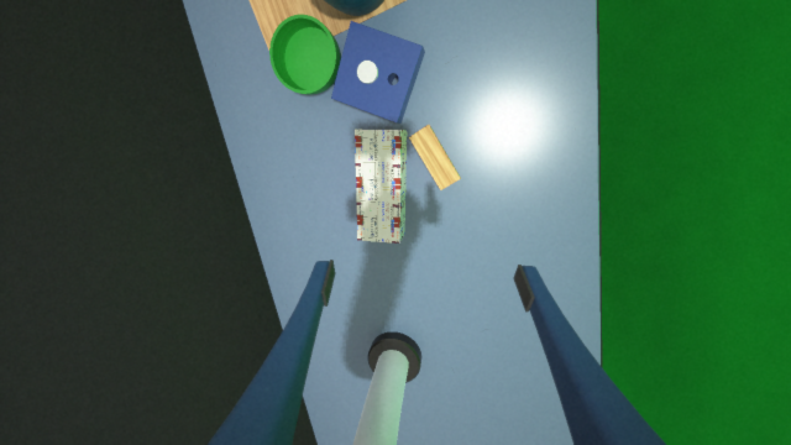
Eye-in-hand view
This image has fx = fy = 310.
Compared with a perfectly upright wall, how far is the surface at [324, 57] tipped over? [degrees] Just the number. 90
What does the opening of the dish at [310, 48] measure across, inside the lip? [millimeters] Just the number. 82
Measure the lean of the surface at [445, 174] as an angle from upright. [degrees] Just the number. 90
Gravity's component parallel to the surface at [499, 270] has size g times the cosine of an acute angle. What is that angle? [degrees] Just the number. 90
